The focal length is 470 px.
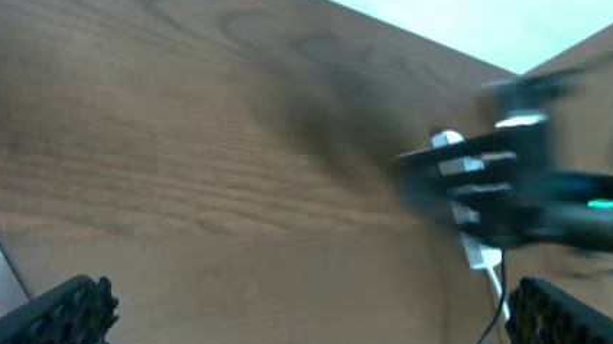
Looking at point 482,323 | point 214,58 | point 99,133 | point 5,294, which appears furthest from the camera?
point 482,323

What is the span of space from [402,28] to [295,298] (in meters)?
0.54

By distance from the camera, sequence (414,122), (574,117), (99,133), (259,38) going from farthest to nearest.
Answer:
1. (574,117)
2. (414,122)
3. (259,38)
4. (99,133)

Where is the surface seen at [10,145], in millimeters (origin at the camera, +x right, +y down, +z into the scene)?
(-223, -20, 353)

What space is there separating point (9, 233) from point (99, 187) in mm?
72

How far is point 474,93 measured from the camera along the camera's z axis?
2.965 ft

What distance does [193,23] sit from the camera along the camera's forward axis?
20.09 inches

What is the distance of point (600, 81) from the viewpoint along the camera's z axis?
3.106ft

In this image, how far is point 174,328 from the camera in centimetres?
38.6

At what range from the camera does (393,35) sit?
0.79 m

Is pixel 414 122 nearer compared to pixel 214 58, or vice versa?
pixel 214 58

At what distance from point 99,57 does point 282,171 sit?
0.22 meters

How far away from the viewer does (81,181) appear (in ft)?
1.24

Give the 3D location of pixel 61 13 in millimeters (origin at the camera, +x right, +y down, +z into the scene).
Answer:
(-222, -143, 415)

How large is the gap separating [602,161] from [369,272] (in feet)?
2.18

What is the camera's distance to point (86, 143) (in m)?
0.39

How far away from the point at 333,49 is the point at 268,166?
241 millimetres

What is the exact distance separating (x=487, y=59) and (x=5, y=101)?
0.91 metres

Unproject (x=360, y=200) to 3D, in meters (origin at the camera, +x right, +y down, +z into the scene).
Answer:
(0.067, 0.034, 0.583)

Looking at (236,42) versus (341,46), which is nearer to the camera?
(236,42)

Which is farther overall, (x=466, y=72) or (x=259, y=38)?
(x=466, y=72)

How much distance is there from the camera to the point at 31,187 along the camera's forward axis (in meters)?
0.35

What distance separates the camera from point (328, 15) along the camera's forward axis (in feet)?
2.25
